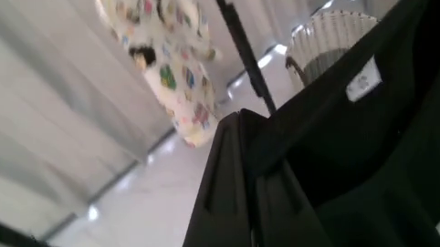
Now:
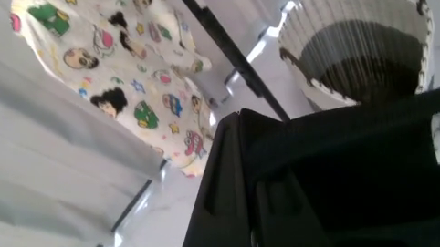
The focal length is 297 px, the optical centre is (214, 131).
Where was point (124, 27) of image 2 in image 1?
[159, 2]
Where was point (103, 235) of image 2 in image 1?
[79, 205]
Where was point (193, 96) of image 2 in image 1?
[203, 77]
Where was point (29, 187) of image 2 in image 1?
[20, 141]
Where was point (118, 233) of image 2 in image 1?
[94, 206]
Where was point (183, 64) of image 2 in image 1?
[200, 48]
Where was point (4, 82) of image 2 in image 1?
[22, 35]
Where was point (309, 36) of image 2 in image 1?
[313, 55]
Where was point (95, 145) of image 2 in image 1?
[92, 115]
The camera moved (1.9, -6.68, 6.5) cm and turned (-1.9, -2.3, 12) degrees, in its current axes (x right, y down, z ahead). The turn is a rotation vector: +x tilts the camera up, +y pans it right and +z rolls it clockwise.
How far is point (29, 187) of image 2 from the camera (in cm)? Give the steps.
Match in image 1: (20, 141)
Lens distortion: small
With the camera's turn undone = (20, 141) rotated by (1.9, 2.3, -12) degrees = (42, 169)
Shift in y = 169 - 187 = -18 px
Pixels from centre = 169 - 131 = 38 px
Depth = (focal length * move down - pixels from centre * move ahead) / shift = (297 * (-6.68) - 38 * 6.5) / (-18) = (-1983.96 - 247) / (-18) = -2230.96 / (-18) = 123.9 cm
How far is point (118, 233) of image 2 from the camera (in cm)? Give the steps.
Match in image 1: (94, 206)
Lens distortion: small
With the camera's turn undone = (94, 206) rotated by (1.9, 2.3, -12) degrees = (125, 216)
Shift in y = 216 - 233 = -17 px
Pixels from centre = 216 - 131 = 85 px
Depth = (focal length * move down - pixels from centre * move ahead) / shift = (297 * (-6.68) - 85 * 6.5) / (-17) = (-1983.96 - 552.5) / (-17) = -2536.46 / (-17) = 149.2 cm
